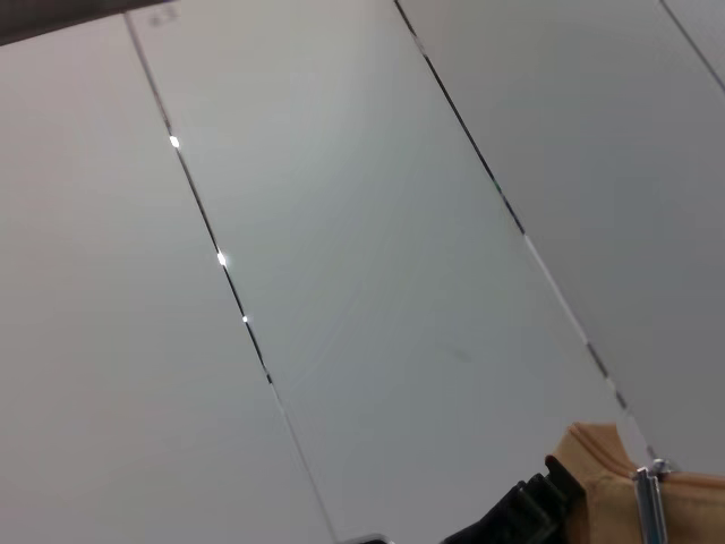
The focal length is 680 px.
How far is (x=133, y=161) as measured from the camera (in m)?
0.902

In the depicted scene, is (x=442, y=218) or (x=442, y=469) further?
(x=442, y=218)

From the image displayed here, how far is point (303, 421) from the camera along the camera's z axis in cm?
80.5

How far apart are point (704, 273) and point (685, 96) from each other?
236 millimetres

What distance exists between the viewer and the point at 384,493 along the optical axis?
784 mm

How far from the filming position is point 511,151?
0.928 m

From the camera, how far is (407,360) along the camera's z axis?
0.839 m

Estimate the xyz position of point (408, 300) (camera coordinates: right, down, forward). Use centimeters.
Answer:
(4.8, 3.5, 86.7)

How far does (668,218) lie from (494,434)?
35.3cm

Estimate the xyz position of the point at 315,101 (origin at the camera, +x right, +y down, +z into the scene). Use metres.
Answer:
(-0.076, -0.241, 0.961)

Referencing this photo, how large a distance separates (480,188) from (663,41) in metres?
0.303

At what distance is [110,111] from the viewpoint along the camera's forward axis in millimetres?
924

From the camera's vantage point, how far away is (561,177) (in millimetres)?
882

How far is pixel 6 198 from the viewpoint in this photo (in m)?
0.867

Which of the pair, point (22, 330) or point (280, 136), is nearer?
point (22, 330)

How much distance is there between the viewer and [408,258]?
0.888 m

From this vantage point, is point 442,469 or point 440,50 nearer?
point 442,469

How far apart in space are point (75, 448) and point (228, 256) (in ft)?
0.919

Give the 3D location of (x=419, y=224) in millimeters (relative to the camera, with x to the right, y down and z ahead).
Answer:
(66, -64, 906)

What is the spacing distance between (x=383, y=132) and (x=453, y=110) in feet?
0.350

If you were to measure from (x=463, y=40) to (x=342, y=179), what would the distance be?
0.869ft
